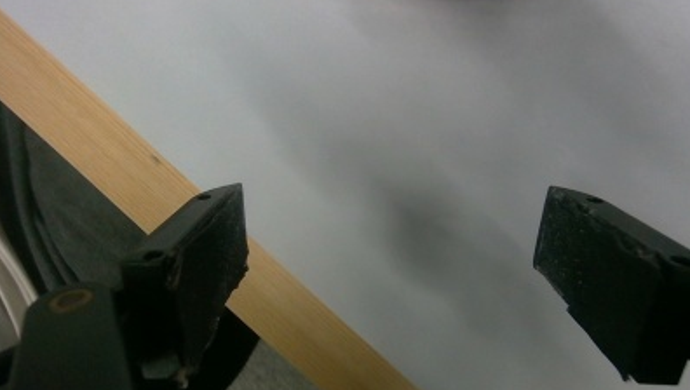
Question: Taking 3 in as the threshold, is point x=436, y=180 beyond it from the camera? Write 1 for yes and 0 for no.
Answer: 1

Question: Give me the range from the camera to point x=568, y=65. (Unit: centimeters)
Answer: 12.6

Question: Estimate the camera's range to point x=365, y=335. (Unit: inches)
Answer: 6.3

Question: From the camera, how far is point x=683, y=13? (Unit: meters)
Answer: 0.118

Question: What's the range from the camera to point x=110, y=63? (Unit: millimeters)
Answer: 149

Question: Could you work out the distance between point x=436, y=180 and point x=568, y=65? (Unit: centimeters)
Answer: 5.9

